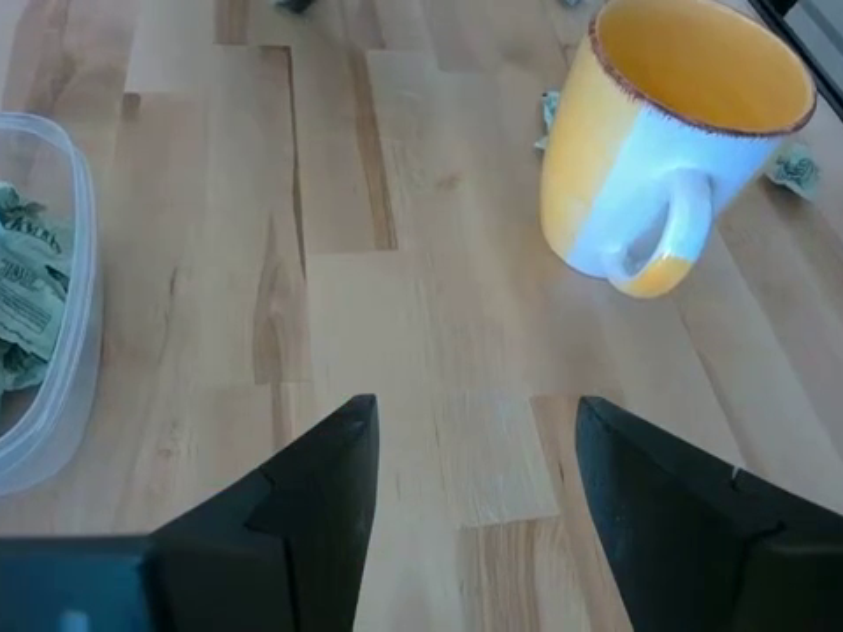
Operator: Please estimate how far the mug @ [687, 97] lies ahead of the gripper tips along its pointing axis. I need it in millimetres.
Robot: It's 176 mm.
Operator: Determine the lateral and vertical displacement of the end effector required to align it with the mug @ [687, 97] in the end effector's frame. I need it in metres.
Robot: Move the gripper 0.105 m to the right and 0.063 m up.
